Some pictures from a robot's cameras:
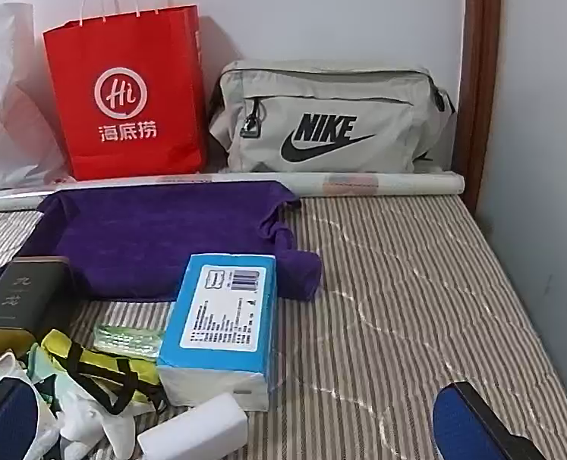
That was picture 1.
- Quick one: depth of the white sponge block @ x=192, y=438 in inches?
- Roughly 12.2 in
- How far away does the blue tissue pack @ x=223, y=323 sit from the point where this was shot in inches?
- Roughly 15.6 in
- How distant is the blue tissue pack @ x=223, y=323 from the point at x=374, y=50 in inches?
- Roughly 23.8 in
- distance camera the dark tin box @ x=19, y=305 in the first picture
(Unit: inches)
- Roughly 15.9 in
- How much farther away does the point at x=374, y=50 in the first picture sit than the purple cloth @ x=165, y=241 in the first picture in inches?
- Roughly 7.3 in
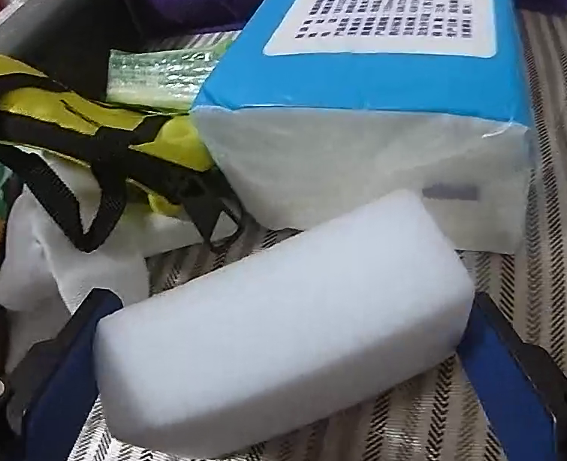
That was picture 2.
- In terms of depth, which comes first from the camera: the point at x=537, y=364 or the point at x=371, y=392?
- The point at x=537, y=364
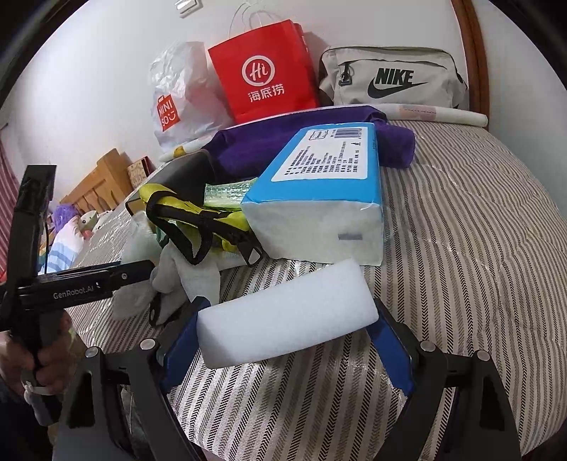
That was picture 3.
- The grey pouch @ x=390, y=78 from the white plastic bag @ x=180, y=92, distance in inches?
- Roughly 20.2 in
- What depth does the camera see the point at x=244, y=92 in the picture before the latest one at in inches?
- Roughly 4.6 in
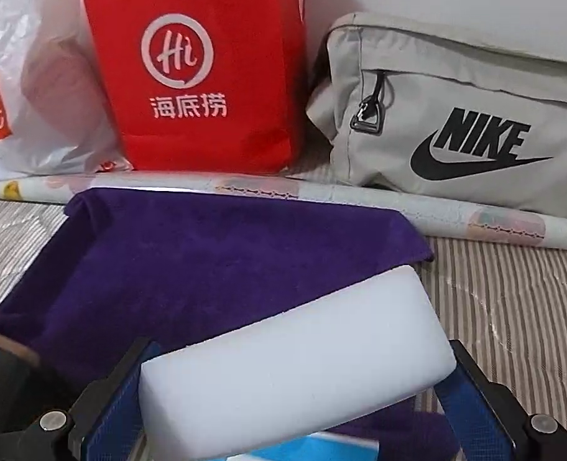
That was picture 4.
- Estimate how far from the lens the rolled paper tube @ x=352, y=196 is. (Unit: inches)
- Roughly 13.9 in
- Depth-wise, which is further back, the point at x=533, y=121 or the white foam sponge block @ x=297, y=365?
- The point at x=533, y=121
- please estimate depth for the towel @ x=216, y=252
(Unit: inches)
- Roughly 14.0 in
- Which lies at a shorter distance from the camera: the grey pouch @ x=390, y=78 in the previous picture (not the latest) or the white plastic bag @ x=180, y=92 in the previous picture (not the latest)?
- The grey pouch
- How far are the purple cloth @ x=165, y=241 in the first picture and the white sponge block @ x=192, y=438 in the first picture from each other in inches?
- Roughly 13.2 in
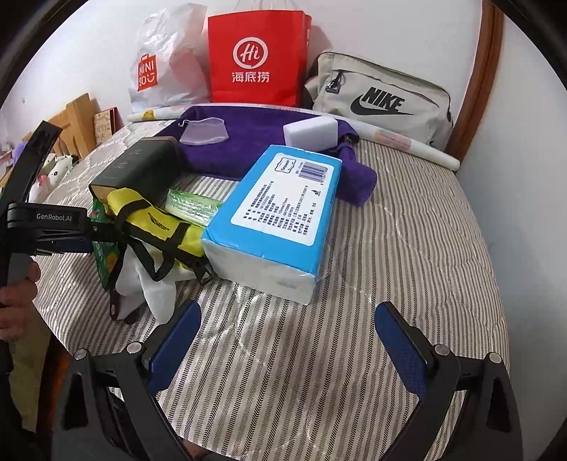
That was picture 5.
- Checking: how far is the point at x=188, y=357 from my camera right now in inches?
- Roughly 5.9 in
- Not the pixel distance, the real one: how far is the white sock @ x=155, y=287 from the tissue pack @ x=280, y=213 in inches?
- Roughly 4.7 in
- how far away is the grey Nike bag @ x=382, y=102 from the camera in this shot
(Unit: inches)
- Roughly 14.5 in
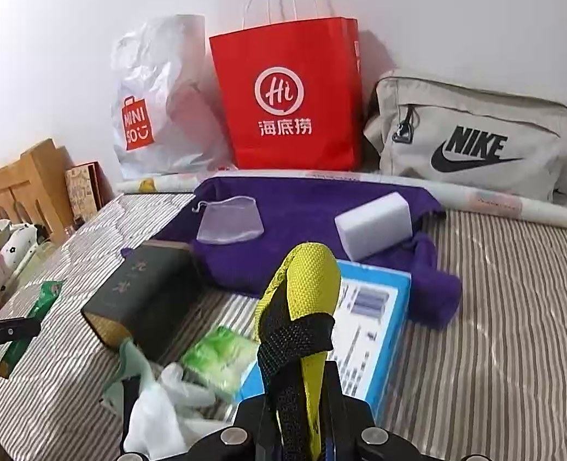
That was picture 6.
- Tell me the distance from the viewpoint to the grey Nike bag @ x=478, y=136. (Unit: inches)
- Roughly 16.6 in
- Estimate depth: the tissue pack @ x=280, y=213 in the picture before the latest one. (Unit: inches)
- Roughly 6.7 in
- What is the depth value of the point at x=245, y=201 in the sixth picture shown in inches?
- Roughly 20.7 in
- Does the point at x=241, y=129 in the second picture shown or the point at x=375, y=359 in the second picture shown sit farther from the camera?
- The point at x=241, y=129 in the second picture shown
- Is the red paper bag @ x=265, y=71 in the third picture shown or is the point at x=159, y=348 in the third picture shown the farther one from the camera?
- The red paper bag @ x=265, y=71 in the third picture shown
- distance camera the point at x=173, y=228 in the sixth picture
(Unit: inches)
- Roughly 17.9 in
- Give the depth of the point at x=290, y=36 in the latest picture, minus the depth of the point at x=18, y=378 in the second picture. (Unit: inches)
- 15.7 in
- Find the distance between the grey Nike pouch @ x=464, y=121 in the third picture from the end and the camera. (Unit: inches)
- Roughly 12.6 in
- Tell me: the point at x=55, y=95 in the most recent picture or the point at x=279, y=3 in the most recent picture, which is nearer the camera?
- The point at x=279, y=3 in the most recent picture
